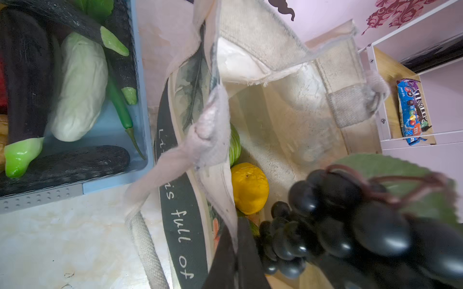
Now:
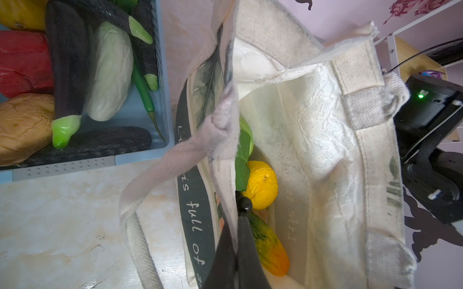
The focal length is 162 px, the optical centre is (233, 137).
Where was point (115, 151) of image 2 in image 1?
[86, 175]
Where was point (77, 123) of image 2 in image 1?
[37, 146]
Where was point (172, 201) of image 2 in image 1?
[154, 224]
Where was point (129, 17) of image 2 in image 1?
[101, 28]
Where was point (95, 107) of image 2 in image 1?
[62, 126]
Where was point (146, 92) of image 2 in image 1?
[124, 106]
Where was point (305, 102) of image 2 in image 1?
moved
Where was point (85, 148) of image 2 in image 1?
[49, 174]
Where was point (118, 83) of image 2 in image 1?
[89, 99]
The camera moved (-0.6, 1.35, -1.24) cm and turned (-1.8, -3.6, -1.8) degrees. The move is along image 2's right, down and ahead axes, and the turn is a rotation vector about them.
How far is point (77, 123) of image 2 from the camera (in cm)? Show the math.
Same point in image 1: (37, 146)
Lens distortion: small
With the camera's turn undone = (37, 146) rotated by (1.8, 3.6, 1.8) degrees = (60, 135)
Shift in x = 60 − 77 = -17 px
Pixels from centre = 60 − 233 = -173 px
Depth = (focal length × move right − pixels from centre × move ahead) ÷ shift = (162 × (-0.6) − (-173) × (-1.24)) ÷ (-17) = (-97.2 − 214.52) ÷ (-17) = -311.72 ÷ (-17) = 18.3 cm
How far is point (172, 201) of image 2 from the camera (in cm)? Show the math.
Same point in image 1: (154, 224)
Lens distortion: small, but non-square pixels can throw off triangulation
Depth ≈ 27.6 cm
